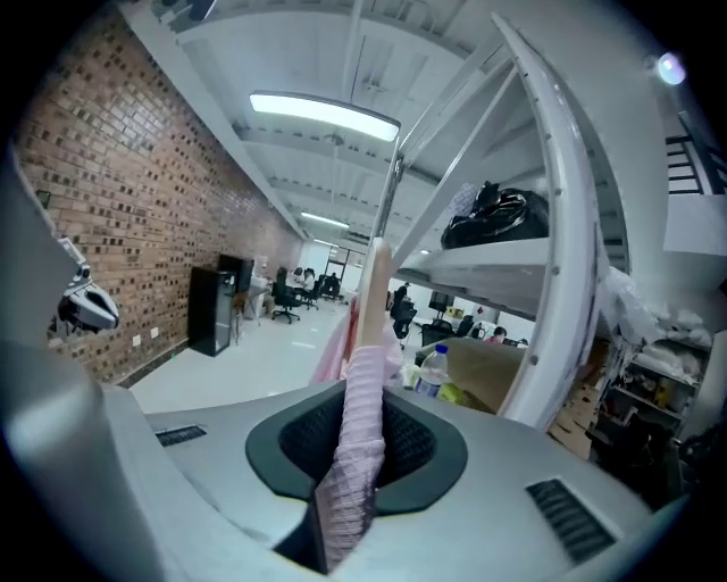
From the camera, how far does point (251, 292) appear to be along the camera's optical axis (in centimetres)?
291.1

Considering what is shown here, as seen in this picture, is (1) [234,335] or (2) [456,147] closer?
(2) [456,147]

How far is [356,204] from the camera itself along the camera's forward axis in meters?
4.012

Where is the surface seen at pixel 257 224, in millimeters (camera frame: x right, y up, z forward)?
(-2345, 1510, 3463)

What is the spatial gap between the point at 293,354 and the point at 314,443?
10.677 feet

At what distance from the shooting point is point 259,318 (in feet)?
12.866

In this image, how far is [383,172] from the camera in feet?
7.588

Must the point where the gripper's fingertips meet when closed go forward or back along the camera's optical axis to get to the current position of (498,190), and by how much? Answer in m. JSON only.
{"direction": "forward", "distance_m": 0.170}

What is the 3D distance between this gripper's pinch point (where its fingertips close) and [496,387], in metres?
0.508

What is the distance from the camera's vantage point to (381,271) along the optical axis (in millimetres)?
113

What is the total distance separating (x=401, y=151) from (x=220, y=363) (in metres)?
2.989

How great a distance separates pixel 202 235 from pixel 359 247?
4.485 metres

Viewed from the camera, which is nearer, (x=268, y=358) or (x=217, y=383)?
(x=217, y=383)

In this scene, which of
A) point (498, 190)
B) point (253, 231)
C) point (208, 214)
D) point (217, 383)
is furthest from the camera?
point (253, 231)

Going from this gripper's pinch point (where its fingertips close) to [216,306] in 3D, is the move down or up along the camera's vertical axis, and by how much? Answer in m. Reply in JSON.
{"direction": "down", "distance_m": 0.158}

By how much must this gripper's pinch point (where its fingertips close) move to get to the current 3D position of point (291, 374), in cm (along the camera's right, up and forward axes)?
(-101.3, -120.6, 221.5)

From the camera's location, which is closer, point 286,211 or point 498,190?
point 498,190

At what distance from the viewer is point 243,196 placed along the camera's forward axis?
2542mm

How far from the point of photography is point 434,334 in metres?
2.533

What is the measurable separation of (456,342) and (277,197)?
5.103 metres

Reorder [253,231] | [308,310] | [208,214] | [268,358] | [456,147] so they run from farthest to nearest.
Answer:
[308,310] → [253,231] → [268,358] → [208,214] → [456,147]

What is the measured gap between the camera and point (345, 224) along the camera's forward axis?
15.902 feet

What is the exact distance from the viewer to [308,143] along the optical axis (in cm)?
202.0

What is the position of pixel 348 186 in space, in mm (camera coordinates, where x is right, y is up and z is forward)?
(-248, 2229, 3375)

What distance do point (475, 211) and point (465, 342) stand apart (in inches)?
22.42

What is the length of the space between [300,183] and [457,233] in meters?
4.394

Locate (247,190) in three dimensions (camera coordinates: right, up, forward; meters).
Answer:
(-2.078, 1.848, 2.578)
